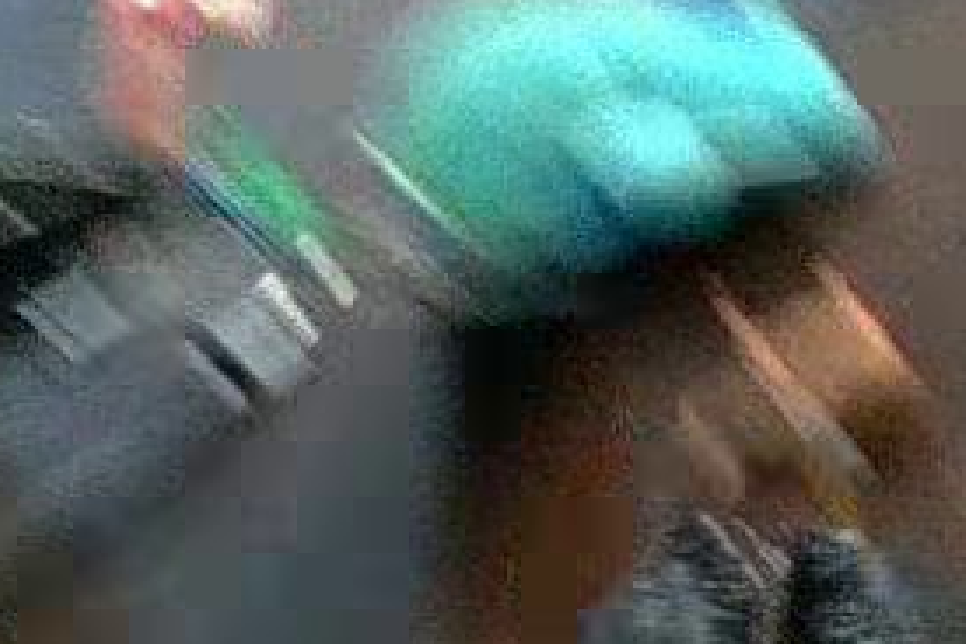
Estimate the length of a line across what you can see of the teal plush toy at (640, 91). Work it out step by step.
Physical span ≈ 8.3 cm
Endpoints: (400, 193), (796, 26)
Span in pixels = √((796 − 400)² + (193 − 26)²) = 430 px
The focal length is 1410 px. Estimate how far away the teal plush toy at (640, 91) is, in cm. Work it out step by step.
Distance = focal length × physical span / span in pixels = 1410 × 8.3 / 430 = 27.2 cm
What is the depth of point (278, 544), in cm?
25.0
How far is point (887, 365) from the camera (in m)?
0.211
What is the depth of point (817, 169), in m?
0.259
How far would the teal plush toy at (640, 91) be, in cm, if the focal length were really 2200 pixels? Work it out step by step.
Distance = focal length × physical span / span in pixels = 2200 × 8.3 / 430 = 42.5 cm
